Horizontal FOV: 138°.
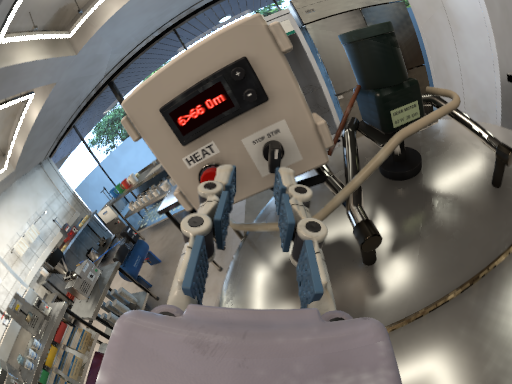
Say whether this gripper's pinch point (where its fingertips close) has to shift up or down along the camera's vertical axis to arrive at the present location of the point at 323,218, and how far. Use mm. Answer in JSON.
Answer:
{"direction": "down", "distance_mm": 26}

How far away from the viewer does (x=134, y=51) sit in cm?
208.6

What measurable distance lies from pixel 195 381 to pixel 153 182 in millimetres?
3729

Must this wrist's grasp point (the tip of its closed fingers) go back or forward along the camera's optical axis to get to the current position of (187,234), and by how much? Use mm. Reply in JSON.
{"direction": "back", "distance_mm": 50}

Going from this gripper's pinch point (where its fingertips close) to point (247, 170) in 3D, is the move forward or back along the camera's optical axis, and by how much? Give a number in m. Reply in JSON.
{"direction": "forward", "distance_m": 0.058}

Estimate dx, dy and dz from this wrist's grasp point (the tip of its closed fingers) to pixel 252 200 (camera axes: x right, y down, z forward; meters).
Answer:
(-0.041, 0.100, 2.367)

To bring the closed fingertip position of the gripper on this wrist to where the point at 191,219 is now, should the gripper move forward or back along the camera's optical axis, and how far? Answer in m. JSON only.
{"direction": "back", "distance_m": 0.044}

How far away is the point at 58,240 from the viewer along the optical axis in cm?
263.9

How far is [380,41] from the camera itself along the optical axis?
15.7 centimetres

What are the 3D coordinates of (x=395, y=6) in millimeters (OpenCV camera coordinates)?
(1400, -1861, 1207)

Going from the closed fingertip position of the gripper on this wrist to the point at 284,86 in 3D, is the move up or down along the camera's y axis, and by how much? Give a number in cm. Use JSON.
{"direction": "up", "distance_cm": 8.6}

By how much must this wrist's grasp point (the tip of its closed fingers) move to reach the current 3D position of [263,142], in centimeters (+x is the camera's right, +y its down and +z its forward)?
(0.7, -4.4, 4.2)

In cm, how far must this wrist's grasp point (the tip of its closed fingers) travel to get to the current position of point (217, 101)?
8.1

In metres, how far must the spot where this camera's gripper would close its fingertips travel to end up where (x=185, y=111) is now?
0.09

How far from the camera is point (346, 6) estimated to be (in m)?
1.30

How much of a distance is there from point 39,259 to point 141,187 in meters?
2.41

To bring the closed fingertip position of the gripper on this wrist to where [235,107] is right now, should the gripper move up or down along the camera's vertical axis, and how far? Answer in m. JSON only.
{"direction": "up", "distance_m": 0.069}

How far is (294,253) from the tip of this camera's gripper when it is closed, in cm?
5.2

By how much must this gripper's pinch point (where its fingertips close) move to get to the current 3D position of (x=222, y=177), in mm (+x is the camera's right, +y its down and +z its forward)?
(-20, -10, -8)

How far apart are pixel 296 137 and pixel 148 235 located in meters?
3.64
